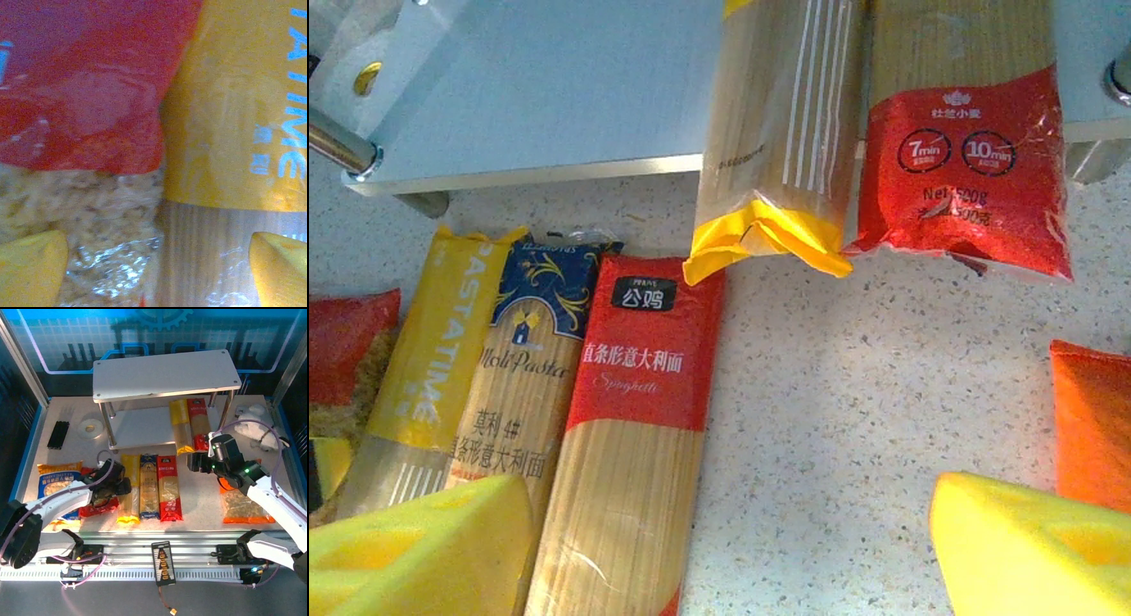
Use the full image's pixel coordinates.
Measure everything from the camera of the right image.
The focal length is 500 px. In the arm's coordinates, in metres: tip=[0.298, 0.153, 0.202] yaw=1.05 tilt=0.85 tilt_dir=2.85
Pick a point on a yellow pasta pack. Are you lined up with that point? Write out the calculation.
Yellow pasta pack: at (784, 128)
Where the gripper would land if lowered straight down: (820, 503)
Gap right in the picture ~ 0.004 m
Gap up in the picture ~ 0.156 m
Picture right, in the arm's axes = (cos(yaw), sin(yaw)) = (cos(1.05), sin(1.05)) = (0.498, 0.867)
Picture up, in the arm's axes = (-sin(yaw), cos(yaw)) = (-0.867, 0.498)
Move = gap right * picture right + gap up * picture up = 0.004 * (0.498, 0.867) + 0.156 * (-0.867, 0.498) = (-0.133, 0.081) m
New position = tip + move = (0.298, 0.153) + (-0.133, 0.081) = (0.165, 0.234) m
Length of the move = sqrt((-0.133)**2 + 0.081**2) = 0.156 m
Lined up (within 0.02 m)? 0.156 >= 0.02, so no
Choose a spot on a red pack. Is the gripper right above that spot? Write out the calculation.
Red pack: at (637, 423)
Where the gripper would land if lowered straight down: (820, 503)
Gap right in the picture ~ -0.094 m
Gap up in the picture ~ 0.041 m
Picture right, in the arm's axes = (cos(yaw), sin(yaw)) = (cos(1.05), sin(1.05)) = (0.498, 0.867)
Picture up, in the arm's axes = (-sin(yaw), cos(yaw)) = (-0.867, 0.498)
Move = gap right * picture right + gap up * picture up = -0.094 * (0.498, 0.867) + 0.041 * (-0.867, 0.498) = (-0.082, -0.061) m
New position = tip + move = (0.298, 0.153) + (-0.082, -0.061) = (0.216, 0.092) m
Length of the move = sqrt((-0.082)**2 + (-0.061)**2) = 0.102 m
Lined up (within 0.02 m)? 0.102 >= 0.02, so no
